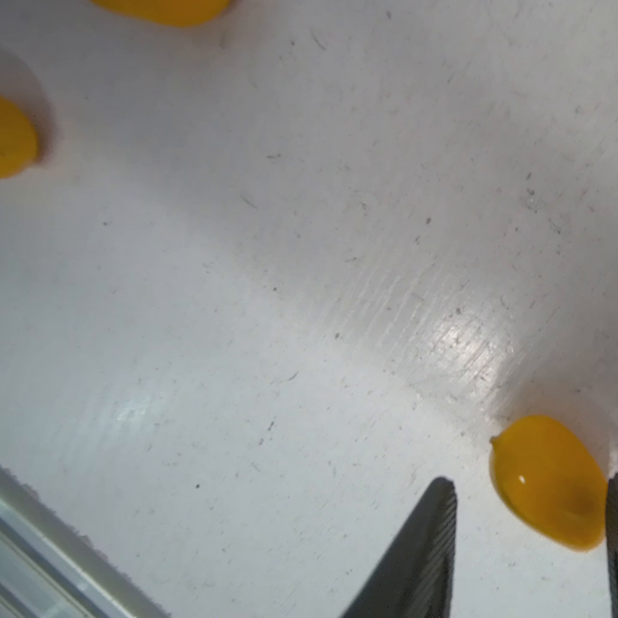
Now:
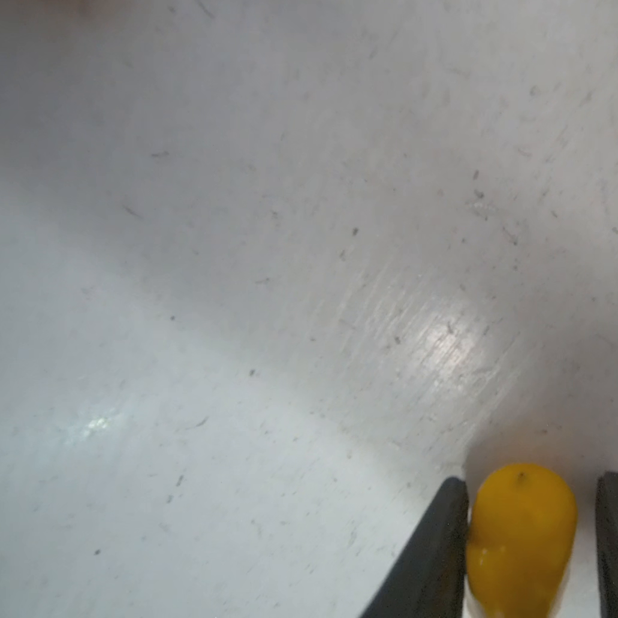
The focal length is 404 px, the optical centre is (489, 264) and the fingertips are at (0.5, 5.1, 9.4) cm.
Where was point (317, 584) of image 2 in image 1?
[380, 518]
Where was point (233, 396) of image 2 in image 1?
[320, 355]
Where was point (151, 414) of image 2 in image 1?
[251, 369]
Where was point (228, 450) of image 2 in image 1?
[313, 400]
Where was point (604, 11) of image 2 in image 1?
out of view
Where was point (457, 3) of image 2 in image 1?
[518, 40]
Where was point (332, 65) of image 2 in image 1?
[417, 87]
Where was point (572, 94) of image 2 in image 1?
[609, 112]
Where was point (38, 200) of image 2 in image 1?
[174, 191]
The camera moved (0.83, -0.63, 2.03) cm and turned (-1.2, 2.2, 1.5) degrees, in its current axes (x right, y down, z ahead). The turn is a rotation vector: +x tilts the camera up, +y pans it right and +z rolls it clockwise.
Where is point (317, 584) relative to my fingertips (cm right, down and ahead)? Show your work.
In image 1: (380, 518)
Lens distortion: small
Corrected for the turn = (380, 518) rotated by (1.2, -2.2, -1.5) degrees = (371, 512)
Parallax in y = 512 − 584 = -72 px
Pixels from centre = 512 − 264 = 248 px
Depth = (focal length × move down − pixels from centre × move ahead) / parallax = (404 × (-0.63) − 248 × 2.03) / (-72) = (-254.52 − 503.44) / (-72) = -757.96 / (-72) = 10.5 cm
Right of the camera ≈ -4.5 cm
Down from the camera ≈ 7.8 cm
Offset = (right, down, depth) − fingertips = (-4.5, 7.8, 10.5) − (0.5, 5.1, 9.4) = (-5.0, 2.7, 1.1) cm
Between the fingers? no
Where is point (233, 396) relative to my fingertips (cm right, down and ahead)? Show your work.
In image 1: (320, 355)
Lens distortion: small
Corrected for the turn = (320, 355) rotated by (1.2, -2.2, -1.5) degrees = (305, 352)
Parallax in x = 305 − 233 = 72 px
Pixels from centre = 305 − 489 = -184 px
Depth = (focal length × move right − pixels from centre × move ahead) / parallax = (404 × 0.83 − (-184) × 2.03) / 72 = (335.32 − (-373.52)) / 72 = 708.84 / 72 = 9.8 cm
Right of the camera ≈ -6.3 cm
Down from the camera ≈ 3.0 cm
Offset = (right, down, depth) − fingertips = (-6.3, 3.0, 9.8) − (0.5, 5.1, 9.4) = (-6.8, -2.1, 0.4) cm
Between the fingers? no
